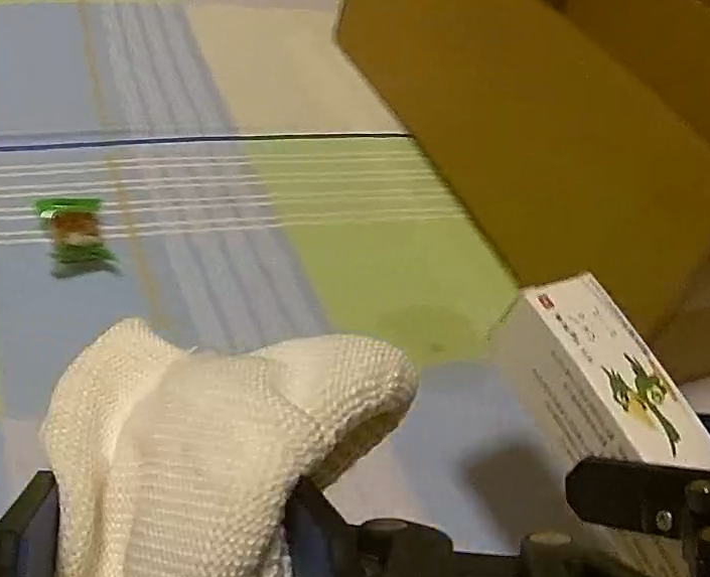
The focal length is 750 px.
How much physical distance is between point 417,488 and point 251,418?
0.166 m

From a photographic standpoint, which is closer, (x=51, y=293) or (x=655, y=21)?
(x=51, y=293)

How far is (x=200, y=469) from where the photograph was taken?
12.8cm

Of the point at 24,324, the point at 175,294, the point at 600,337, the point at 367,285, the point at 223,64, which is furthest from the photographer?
the point at 223,64

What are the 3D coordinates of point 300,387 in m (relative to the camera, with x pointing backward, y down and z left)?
(-0.141, 0.018, 0.010)

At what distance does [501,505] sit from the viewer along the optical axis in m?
0.290

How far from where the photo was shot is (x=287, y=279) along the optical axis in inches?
13.68

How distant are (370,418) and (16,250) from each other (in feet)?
0.738

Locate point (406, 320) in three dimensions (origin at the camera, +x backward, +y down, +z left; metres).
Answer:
(-0.352, 0.015, -0.024)

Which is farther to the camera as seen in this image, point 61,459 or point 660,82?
point 660,82

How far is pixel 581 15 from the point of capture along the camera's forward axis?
23.06 inches

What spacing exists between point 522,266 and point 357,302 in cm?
9.7

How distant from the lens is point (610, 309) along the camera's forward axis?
0.235 metres

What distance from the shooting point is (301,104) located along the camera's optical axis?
465 mm

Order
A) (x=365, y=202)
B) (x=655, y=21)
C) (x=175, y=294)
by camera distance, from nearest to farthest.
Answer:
(x=175, y=294), (x=365, y=202), (x=655, y=21)

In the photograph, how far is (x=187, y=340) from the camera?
0.303 m

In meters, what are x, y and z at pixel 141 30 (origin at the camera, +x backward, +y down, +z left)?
(-0.480, -0.178, 0.140)

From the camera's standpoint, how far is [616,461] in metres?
0.197

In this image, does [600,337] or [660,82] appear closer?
[600,337]

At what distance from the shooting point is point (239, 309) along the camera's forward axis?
12.81 inches

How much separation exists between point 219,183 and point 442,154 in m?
0.139

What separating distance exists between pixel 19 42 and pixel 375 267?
0.273 m

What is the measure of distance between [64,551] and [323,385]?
0.190 feet
